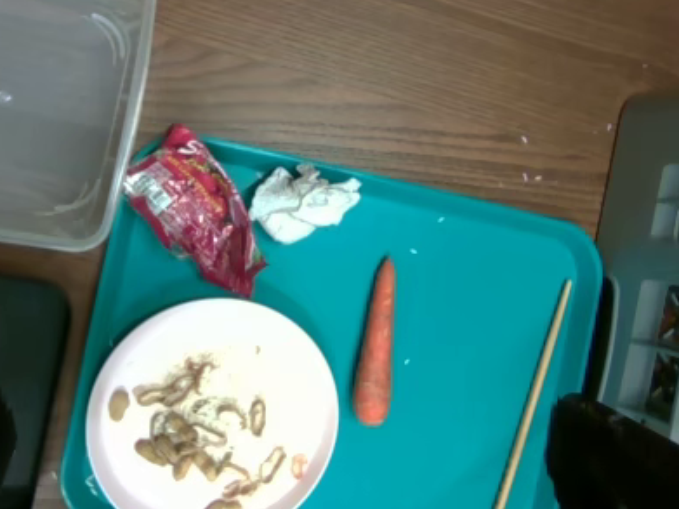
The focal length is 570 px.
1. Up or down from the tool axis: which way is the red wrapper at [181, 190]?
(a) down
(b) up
(a)
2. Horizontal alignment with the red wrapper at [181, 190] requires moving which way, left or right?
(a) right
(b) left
(b)
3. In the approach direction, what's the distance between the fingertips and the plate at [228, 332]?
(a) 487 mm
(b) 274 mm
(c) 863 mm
(b)
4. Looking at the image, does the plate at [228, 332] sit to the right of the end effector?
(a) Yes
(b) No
(b)
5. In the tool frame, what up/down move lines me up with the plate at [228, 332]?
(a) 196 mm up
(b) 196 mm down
(b)
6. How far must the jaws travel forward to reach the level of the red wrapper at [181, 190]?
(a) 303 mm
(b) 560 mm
(a)
